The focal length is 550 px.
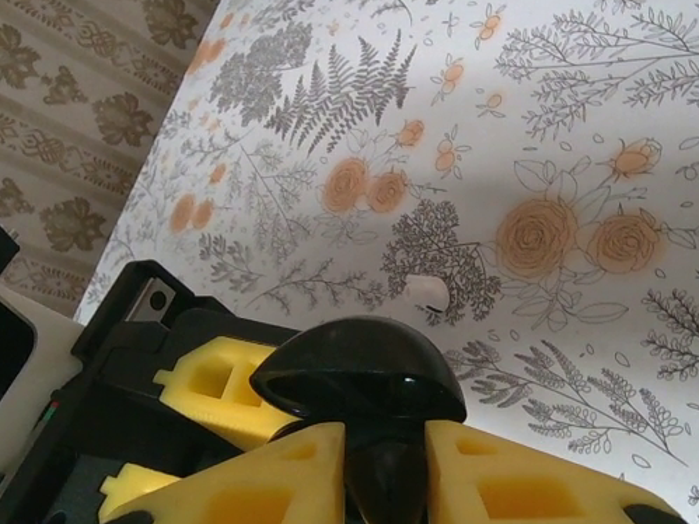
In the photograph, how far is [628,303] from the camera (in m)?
0.213

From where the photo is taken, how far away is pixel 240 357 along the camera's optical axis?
13.7 cm

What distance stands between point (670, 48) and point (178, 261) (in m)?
0.401

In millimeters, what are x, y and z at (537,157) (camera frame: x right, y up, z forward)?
(93, 52, 264)

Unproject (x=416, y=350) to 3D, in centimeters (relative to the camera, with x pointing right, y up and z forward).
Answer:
(1.3, -1.6, 10.2)

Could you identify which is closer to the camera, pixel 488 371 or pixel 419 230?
pixel 488 371

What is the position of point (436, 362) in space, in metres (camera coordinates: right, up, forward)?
(0.016, -0.018, 0.101)

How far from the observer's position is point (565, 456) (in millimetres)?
211

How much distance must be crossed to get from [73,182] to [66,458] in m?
0.602

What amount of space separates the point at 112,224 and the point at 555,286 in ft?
1.983

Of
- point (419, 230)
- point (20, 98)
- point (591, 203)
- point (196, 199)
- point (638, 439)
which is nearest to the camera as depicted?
point (638, 439)

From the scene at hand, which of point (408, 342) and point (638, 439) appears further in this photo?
point (638, 439)

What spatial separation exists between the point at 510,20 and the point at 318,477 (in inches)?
12.00

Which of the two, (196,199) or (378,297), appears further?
(196,199)

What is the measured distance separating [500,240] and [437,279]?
37 millimetres

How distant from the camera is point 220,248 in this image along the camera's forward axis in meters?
0.447

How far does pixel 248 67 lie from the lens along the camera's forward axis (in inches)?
20.73

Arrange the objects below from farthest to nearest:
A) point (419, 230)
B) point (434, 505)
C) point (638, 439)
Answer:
point (419, 230) → point (638, 439) → point (434, 505)

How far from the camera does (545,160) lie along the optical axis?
0.856ft

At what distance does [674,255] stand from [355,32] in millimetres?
300

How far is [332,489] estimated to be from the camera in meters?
0.072

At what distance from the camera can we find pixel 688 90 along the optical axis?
8.73 inches

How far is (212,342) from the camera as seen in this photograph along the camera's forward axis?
141mm
